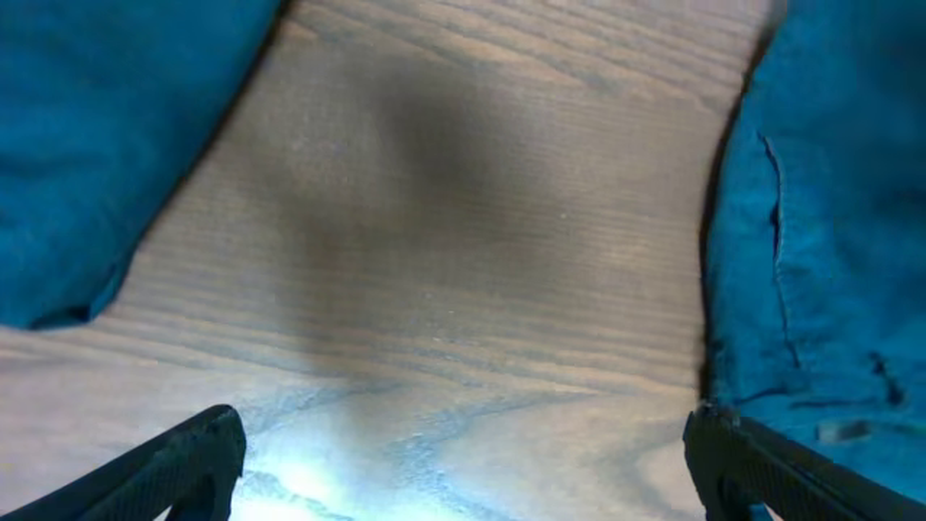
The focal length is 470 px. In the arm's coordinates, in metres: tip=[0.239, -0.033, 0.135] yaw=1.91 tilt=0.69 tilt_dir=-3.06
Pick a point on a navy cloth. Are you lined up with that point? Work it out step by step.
Navy cloth: pixel (123, 71)
Spot straight below the gripper: (402, 386)
Gap right in the image ~ -0.126 m
Gap up in the image ~ 0.130 m
Image right, in the arm's axes = (cos(yaw), sin(yaw)) = (cos(1.91), sin(1.91)) = (-0.333, 0.943)
Image up, in the arm's axes = (-sin(yaw), cos(yaw)) = (-0.943, -0.333)
Move = gap right * image right + gap up * image up = -0.126 * (-0.333, 0.943) + 0.130 * (-0.943, -0.333) = (-0.081, -0.162) m
Goal = tip + move = (0.239, -0.033) + (-0.081, -0.162) = (0.158, -0.195) m
Distance to move = sqrt((-0.081)**2 + (-0.162)**2) = 0.181 m
Lined up (within 0.02 m)? 0.181 >= 0.02, so no
